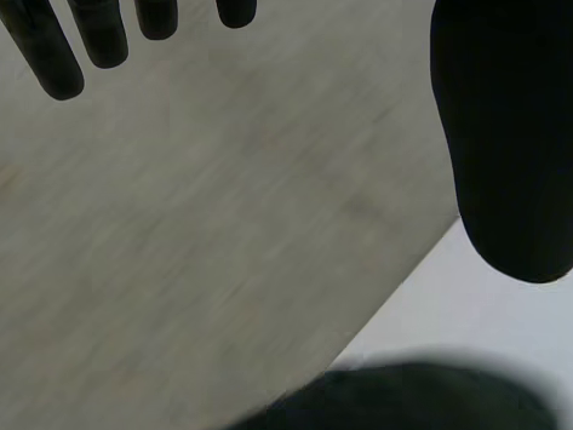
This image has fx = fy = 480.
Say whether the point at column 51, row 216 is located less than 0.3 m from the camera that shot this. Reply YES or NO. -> NO
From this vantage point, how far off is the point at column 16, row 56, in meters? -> Approximately 0.495 m
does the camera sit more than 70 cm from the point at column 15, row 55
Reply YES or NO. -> NO
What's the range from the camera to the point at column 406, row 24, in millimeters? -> Approximately 648 mm
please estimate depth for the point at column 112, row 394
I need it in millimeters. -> Approximately 503 mm
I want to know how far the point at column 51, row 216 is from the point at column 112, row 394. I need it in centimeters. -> Approximately 20.4 cm
